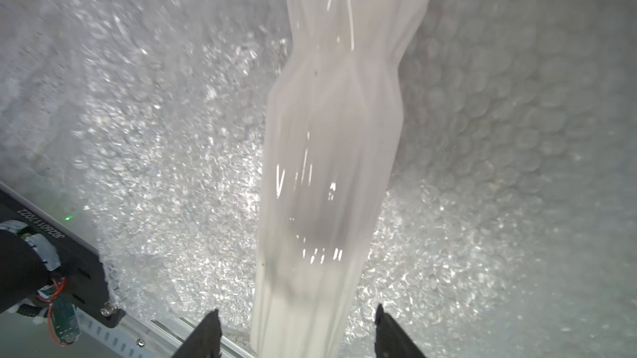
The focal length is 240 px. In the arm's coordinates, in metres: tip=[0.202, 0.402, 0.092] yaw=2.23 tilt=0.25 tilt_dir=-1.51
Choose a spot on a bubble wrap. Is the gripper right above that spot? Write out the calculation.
Bubble wrap: pixel (512, 265)
Going straight down, the gripper lands at: (333, 233)
Gap right in the image ≈ 0.114 m
Gap up in the image ≈ -0.008 m
Image right, in the arm's axes = (cos(yaw), sin(yaw)) = (cos(2.23), sin(2.23)) = (-0.612, 0.790)
Image up, in the arm's axes = (-sin(yaw), cos(yaw)) = (-0.790, -0.612)
Move = gap right · image right + gap up · image up = 0.114 · (-0.612, 0.790) + (-0.008) · (-0.790, -0.612) = (-0.063, 0.095) m
Goal = tip + move = (0.202, 0.402) + (-0.063, 0.095) = (0.139, 0.497) m
Length of the move = √((-0.063)² + 0.095²) = 0.114 m
Lined up (within 0.02 m)? 0.114 ≥ 0.02, so no
